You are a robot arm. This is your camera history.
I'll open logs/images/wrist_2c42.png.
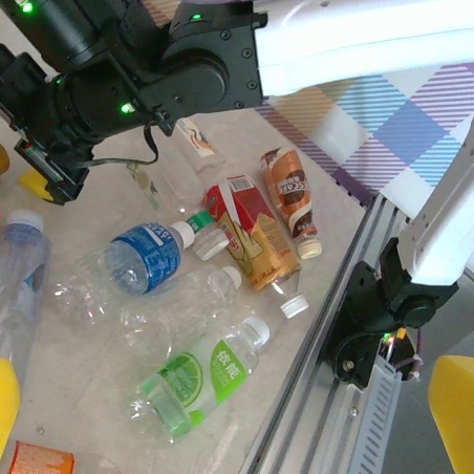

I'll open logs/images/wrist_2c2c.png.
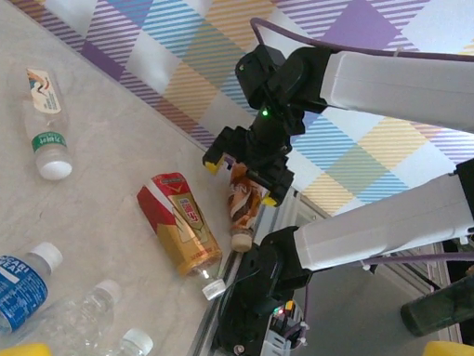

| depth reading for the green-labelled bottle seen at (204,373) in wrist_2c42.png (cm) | 35.9 |
